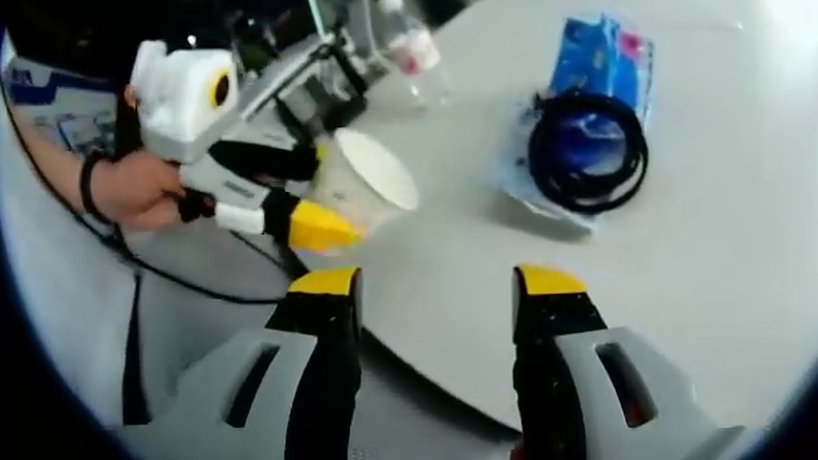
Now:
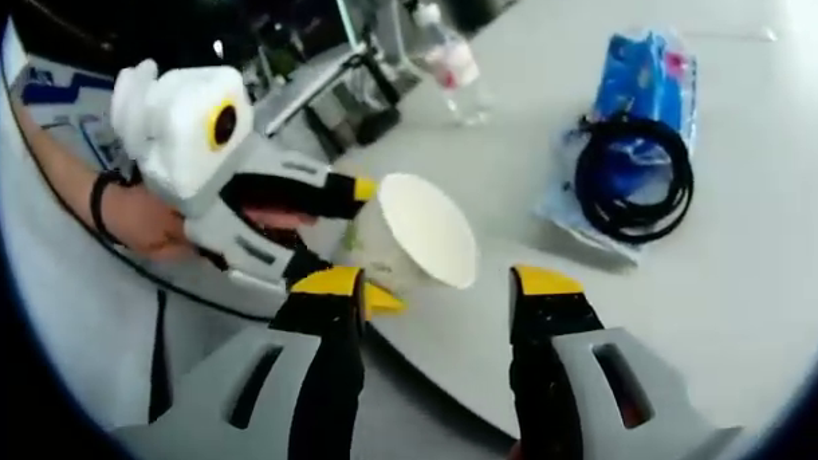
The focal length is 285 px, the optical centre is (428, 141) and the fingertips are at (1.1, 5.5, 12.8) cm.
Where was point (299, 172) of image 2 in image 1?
[273, 141]
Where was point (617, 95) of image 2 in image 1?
[571, 74]
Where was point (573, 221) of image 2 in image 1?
[526, 193]
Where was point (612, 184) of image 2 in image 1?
[565, 157]
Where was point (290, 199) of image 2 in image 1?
[263, 165]
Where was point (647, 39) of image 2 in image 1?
[601, 21]
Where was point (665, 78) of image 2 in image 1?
[619, 58]
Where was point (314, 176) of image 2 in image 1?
[285, 143]
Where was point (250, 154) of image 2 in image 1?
[232, 126]
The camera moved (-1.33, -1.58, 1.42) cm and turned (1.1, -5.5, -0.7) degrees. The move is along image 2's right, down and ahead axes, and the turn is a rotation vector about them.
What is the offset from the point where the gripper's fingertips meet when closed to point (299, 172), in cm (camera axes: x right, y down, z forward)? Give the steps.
Match in image 1: (273, 141)
Lens distortion: significant, but it mostly cancels in the depth
Corrected for the turn = (273, 141) rotated by (-1.1, 5.5, 0.7) degrees = (307, 145)
Disparity in y = 145 - 172 = -27 px
Pixels from centre = 145 - 141 = 4 px
Depth = (focal length * move down - pixels from centre * move ahead) / disparity = (285 * (-1.58) - 4 * 1.42) / (-27) = (-450.3 - 5.68) / (-27) = -455.98 / (-27) = 16.9 cm
Right of the camera ~ -8.3 cm
Down from the camera ~ 2.0 cm
Offset = (right, down, depth) - fingertips = (-8.3, 2.0, 16.9) - (1.1, 5.5, 12.8) = (-9.4, -3.5, 4.1) cm
Would the fingertips close on that exact spot? no
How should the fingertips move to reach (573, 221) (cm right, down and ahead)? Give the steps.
Match in image 1: (526, 193)
Lens distortion: too large to triangulate
Estimated depth ~ 19.3 cm
Right of the camera ~ 11.2 cm
Down from the camera ~ 6.2 cm
Offset = (right, down, depth) - fingertips = (11.2, 6.2, 19.3) - (1.1, 5.5, 12.8) = (10.1, 0.7, 6.5) cm
Would the fingertips close on that exact spot? no
